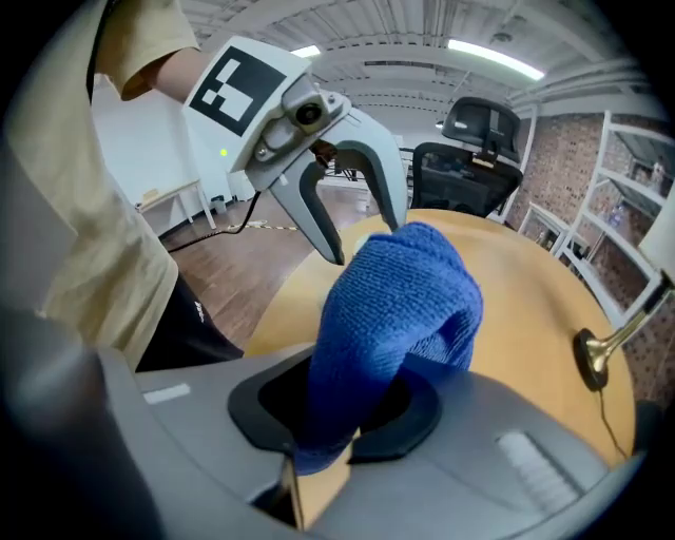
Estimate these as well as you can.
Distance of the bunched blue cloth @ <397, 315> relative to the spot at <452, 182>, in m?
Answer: About 0.804 metres.
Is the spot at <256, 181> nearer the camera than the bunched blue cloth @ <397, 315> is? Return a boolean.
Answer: false
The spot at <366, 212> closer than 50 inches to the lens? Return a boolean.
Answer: false
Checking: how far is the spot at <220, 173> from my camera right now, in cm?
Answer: The spot at <220, 173> sits about 241.5 centimetres away.
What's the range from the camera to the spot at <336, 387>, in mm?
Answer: Close to 61 millimetres.
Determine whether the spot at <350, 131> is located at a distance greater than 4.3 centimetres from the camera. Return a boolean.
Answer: true
